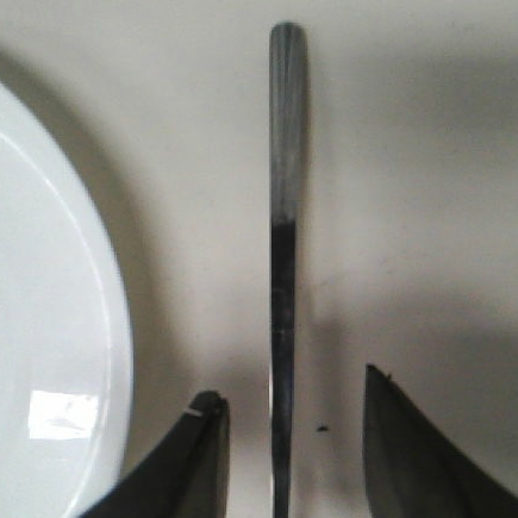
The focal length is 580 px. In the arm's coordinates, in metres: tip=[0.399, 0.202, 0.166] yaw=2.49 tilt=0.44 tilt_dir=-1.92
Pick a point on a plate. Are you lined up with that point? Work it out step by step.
Plate: pixel (20, 328)
Spot straight below the gripper: (324, 399)
Error right in the image ≈ -0.081 m
Error up in the image ≈ 0.021 m
Image right, in the arm's axes = (cos(yaw), sin(yaw)) = (cos(2.49), sin(2.49)) = (-0.795, 0.606)
Image up, in the arm's axes = (-sin(yaw), cos(yaw)) = (-0.606, -0.795)
Move = error right × image right + error up × image up = -0.081 × (-0.795, 0.606) + 0.021 × (-0.606, -0.795) = (0.052, -0.066) m
Goal = tip + move = (0.399, 0.202) + (0.052, -0.066) = (0.451, 0.136) m
Distance to move = √(0.052² + (-0.066)²) = 0.084 m
Lined up (within 0.02 m)? 0.084 ≥ 0.02, so no
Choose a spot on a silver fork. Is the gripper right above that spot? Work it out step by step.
Silver fork: pixel (287, 38)
Spot straight below the gripper: (324, 399)
Error right in the image ≈ -0.007 m
Error up in the image ≈ 0.097 m
Image right, in the arm's axes = (cos(yaw), sin(yaw)) = (cos(2.49), sin(2.49)) = (-0.795, 0.606)
Image up, in the arm's axes = (-sin(yaw), cos(yaw)) = (-0.606, -0.795)
Move = error right × image right + error up × image up = -0.007 × (-0.795, 0.606) + 0.097 × (-0.606, -0.795) = (-0.053, -0.081) m
Goal = tip + move = (0.399, 0.202) + (-0.053, -0.081) = (0.346, 0.121) m
Distance to move = √((-0.053)² + (-0.081)²) = 0.097 m
Lined up (within 0.02 m)? 0.097 ≥ 0.02, so no
